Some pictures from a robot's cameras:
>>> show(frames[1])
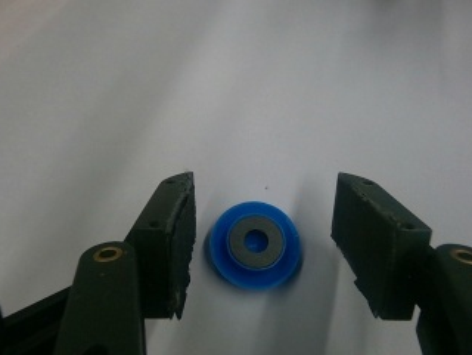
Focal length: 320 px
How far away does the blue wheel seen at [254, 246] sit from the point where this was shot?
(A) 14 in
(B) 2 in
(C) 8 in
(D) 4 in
(D) 4 in
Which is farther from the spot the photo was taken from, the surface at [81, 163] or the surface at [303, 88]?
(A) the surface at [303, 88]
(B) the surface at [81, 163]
(A) the surface at [303, 88]
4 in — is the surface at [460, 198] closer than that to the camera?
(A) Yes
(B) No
(B) No
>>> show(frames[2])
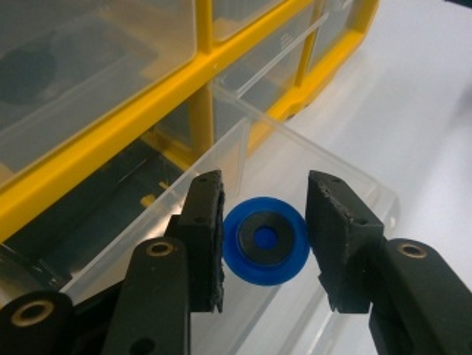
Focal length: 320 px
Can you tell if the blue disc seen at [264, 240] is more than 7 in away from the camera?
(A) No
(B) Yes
(A) No
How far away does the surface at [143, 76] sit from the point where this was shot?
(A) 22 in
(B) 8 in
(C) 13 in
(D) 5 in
(D) 5 in
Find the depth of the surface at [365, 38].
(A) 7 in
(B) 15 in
(B) 15 in
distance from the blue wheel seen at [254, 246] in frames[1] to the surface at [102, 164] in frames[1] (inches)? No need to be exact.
3 in
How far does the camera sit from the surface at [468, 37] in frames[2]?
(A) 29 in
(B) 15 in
(B) 15 in
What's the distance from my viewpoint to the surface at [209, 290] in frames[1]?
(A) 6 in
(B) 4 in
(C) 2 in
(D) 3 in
(B) 4 in
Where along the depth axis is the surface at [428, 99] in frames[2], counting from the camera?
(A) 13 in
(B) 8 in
(A) 13 in
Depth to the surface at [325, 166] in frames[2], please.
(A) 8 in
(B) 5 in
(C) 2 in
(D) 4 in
(B) 5 in
